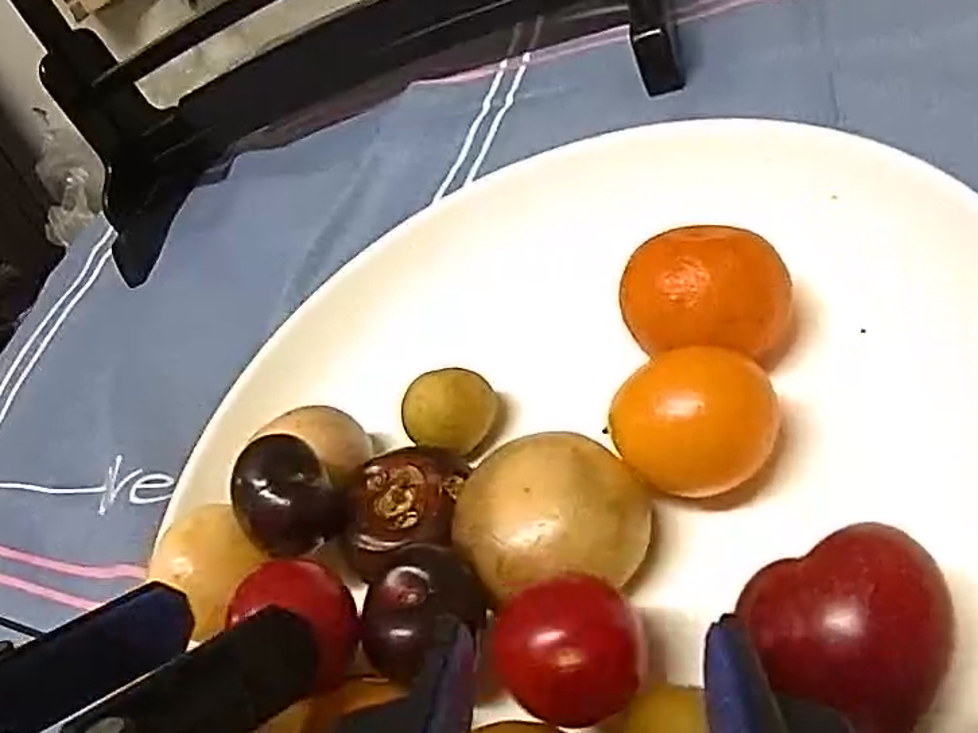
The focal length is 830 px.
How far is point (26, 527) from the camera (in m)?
0.324
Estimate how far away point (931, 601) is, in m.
0.130
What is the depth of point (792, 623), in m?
0.135
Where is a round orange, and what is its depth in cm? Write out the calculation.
Position in the image: (695, 283)
Edge pixels: (620, 286), (790, 296)
Size in the image = √((790 - 620)² + (296 - 286)²) = 170 px
Physical size ≈ 4.3 cm
Depth = focal length · physical size / size in the image = 830 · 4.3 / 170 = 21.0 cm
